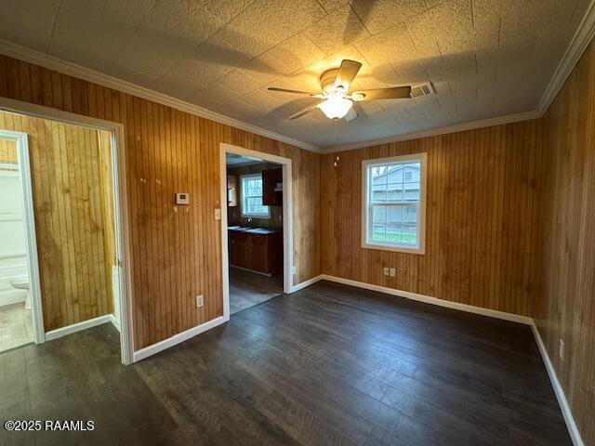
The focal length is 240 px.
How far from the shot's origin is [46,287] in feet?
8.52

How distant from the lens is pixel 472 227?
10.6ft

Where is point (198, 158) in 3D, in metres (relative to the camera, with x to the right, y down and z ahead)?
(-1.09, -0.71, 2.67)

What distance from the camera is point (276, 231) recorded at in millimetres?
5164

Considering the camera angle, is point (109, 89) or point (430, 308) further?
point (430, 308)

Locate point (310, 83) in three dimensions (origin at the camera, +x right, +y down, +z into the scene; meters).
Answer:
(0.11, -1.19, 2.07)

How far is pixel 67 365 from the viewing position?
219 cm

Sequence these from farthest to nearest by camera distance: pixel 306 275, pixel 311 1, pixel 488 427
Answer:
pixel 306 275 > pixel 488 427 > pixel 311 1

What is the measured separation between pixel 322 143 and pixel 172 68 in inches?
105

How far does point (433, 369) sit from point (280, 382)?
134cm

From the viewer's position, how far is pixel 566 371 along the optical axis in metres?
1.69

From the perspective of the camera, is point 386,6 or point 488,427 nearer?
point 386,6

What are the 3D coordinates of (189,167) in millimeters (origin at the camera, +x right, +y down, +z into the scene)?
(-1149, -587, 2582)

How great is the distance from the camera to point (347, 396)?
184cm

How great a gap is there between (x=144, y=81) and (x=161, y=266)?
1.66 m

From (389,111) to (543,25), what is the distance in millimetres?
1360

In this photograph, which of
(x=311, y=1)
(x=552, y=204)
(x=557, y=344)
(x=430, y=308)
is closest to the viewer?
(x=311, y=1)

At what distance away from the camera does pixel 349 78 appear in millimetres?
1621

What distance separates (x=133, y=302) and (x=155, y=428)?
1.06 meters

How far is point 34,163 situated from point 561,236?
491 centimetres

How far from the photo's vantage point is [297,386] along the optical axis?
1.95 m

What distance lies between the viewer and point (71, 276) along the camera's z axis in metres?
2.79

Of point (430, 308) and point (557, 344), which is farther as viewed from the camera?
point (430, 308)
